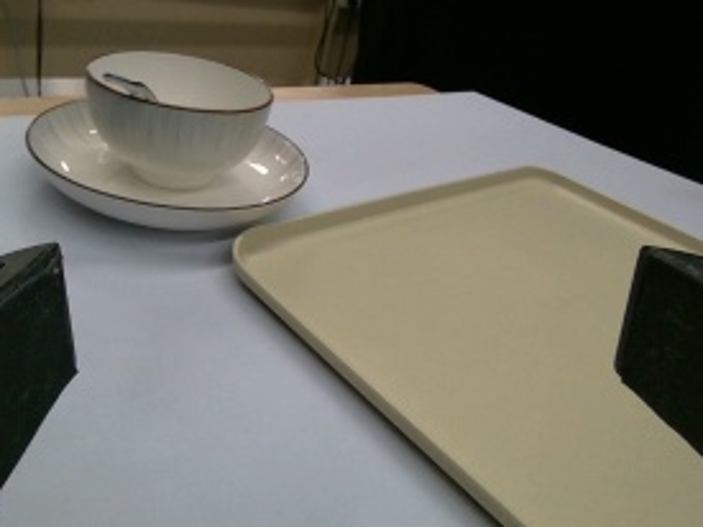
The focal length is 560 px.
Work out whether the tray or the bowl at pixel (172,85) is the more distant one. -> the bowl
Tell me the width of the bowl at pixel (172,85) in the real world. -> 101 mm
